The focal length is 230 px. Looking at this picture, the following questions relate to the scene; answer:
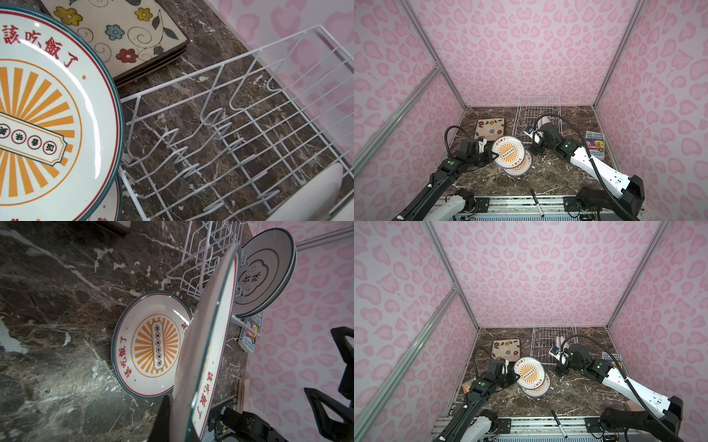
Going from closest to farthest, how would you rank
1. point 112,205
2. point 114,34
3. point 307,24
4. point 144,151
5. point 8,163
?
point 8,163 → point 112,205 → point 144,151 → point 114,34 → point 307,24

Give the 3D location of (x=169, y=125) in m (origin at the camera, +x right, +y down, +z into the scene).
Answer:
(-0.017, 0.028, 0.407)

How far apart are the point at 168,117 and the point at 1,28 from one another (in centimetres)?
28.0

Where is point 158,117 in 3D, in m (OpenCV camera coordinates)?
(-0.036, 0.012, 0.410)

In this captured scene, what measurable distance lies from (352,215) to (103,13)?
1.470 ft

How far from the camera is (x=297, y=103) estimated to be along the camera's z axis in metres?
0.552

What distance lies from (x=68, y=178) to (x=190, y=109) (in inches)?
11.11

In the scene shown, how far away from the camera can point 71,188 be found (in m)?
0.192

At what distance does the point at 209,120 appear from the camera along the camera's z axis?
444 mm

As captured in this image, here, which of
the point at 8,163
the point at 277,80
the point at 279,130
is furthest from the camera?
the point at 277,80

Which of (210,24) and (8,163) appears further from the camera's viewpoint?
(210,24)

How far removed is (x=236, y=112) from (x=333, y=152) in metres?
0.207

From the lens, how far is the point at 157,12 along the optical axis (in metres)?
0.487

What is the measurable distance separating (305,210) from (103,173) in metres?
0.171

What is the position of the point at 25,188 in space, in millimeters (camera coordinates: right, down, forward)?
(-137, 65, 179)

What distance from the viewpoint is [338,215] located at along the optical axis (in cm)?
20.1

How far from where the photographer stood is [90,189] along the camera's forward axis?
19.3 cm

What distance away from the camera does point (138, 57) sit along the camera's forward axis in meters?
0.412

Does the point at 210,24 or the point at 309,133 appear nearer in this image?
the point at 309,133

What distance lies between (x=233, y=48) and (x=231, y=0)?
0.425 ft

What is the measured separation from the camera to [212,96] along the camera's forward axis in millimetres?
477

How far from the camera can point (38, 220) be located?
172 mm

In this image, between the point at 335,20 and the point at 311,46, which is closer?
the point at 335,20
